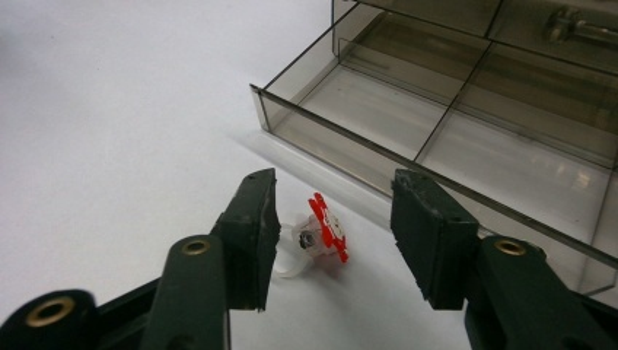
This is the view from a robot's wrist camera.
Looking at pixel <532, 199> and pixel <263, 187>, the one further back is pixel <532, 199>.
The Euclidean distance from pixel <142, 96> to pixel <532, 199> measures 8 in.
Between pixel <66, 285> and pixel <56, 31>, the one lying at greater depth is pixel <56, 31>.
